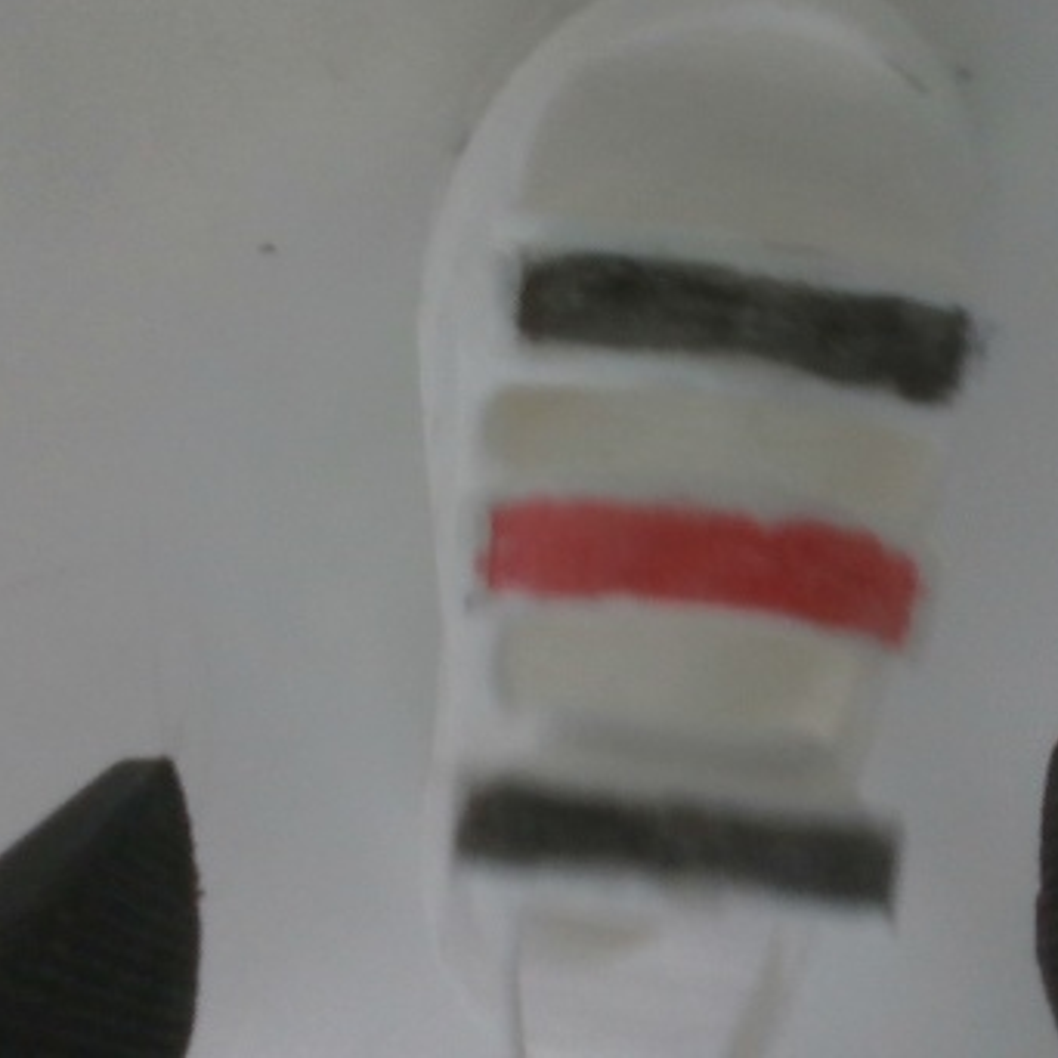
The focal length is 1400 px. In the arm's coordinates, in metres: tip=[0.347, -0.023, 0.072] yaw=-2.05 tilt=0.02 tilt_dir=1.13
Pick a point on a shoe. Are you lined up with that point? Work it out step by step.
Shoe: at (697, 533)
Going straight down, the gripper lands at: (642, 796)
Gap right in the picture: about 0.005 m
Gap up in the picture: about 0.022 m
Picture right, in the arm's axes = (cos(yaw), sin(yaw)) = (cos(-2.05), sin(-2.05)) = (-0.461, -0.887)
Picture up, in the arm's axes = (-sin(yaw), cos(yaw)) = (0.887, -0.461)
Move = gap right * picture right + gap up * picture up = 0.005 * (-0.461, -0.887) + 0.022 * (0.887, -0.461) = (0.017, -0.015) m
Target = tip + move = (0.347, -0.023) + (0.017, -0.015) = (0.364, -0.038) m
Length of the move = sqrt(0.017^2 + (-0.015)^2) = 0.023 m
Lined up (within 0.02 m)? 0.023 >= 0.02, so no
